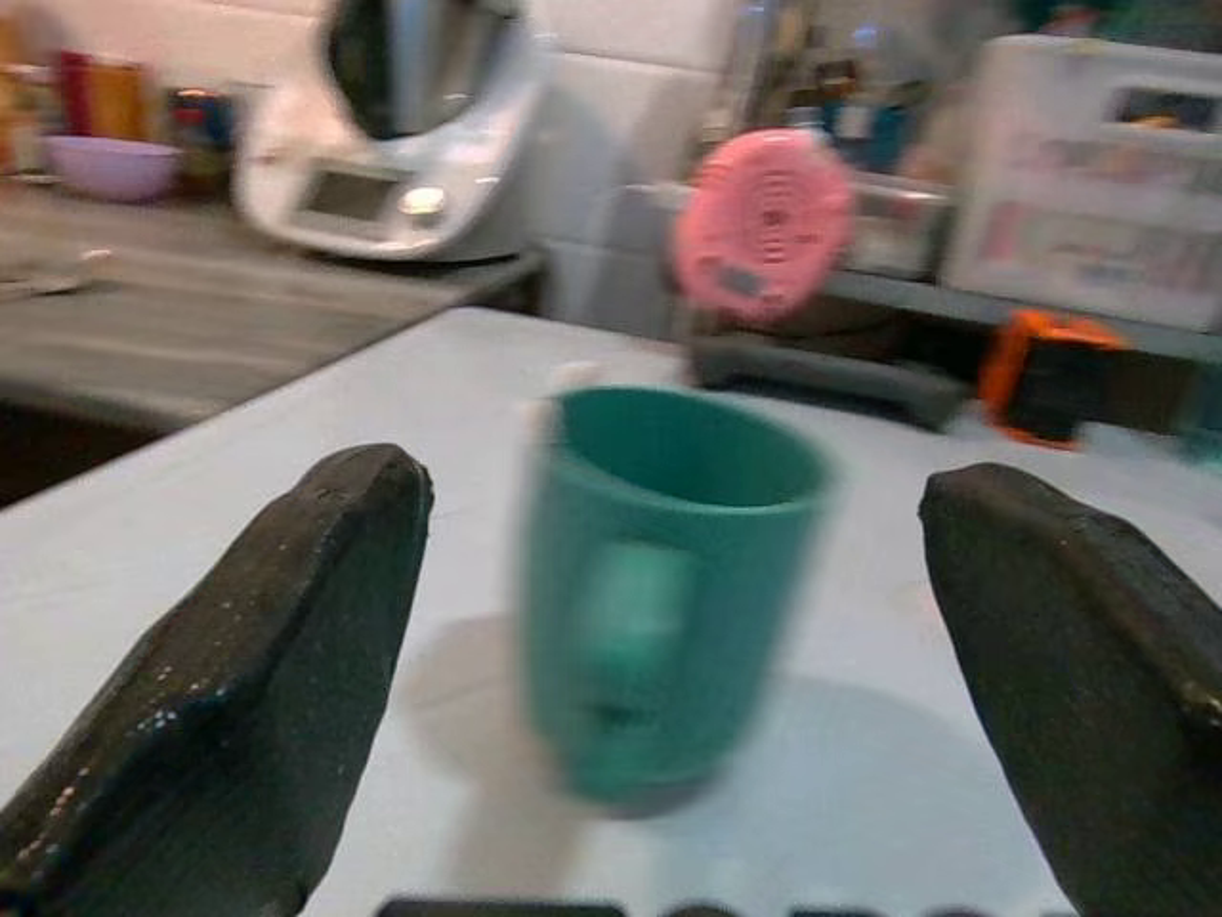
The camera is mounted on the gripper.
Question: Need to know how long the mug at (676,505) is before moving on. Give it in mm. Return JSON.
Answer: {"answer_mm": 118}

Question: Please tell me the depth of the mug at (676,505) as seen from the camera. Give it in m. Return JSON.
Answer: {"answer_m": 0.166}

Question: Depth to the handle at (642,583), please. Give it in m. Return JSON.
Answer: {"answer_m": 0.162}

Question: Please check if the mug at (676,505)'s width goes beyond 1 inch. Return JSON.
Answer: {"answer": true}

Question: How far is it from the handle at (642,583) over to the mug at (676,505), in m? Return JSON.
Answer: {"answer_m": 0.018}

